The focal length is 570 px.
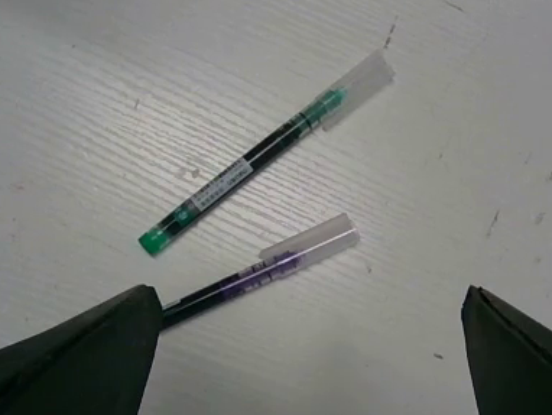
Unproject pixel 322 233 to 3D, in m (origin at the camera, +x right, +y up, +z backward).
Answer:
(0.022, -0.012, -0.259)

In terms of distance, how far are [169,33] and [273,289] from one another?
0.127 metres

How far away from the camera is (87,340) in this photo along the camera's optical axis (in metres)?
0.111

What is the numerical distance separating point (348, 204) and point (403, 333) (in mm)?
65

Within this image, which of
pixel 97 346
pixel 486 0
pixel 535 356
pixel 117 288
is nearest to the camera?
pixel 535 356

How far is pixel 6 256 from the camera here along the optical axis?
25.2 centimetres

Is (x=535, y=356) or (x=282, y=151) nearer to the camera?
(x=535, y=356)

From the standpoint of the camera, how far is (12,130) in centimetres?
26.1

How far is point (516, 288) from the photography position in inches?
10.23

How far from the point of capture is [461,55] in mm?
276

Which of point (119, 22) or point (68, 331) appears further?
point (119, 22)

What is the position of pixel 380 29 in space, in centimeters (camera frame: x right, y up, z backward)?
(5.1, 8.6, -27.6)

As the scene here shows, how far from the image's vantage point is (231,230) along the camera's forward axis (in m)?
0.258

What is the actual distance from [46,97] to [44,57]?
1.9cm

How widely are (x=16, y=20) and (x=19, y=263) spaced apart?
0.356 feet

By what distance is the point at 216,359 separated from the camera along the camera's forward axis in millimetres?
249

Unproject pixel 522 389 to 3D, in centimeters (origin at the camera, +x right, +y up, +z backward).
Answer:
(4.6, -3.4, -10.0)

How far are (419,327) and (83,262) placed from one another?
0.153 meters

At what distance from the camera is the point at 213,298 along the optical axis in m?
0.248

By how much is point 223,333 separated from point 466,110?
157 mm

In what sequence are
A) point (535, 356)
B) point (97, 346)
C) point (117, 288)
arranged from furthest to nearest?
point (117, 288)
point (97, 346)
point (535, 356)

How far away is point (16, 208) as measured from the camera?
25.6cm
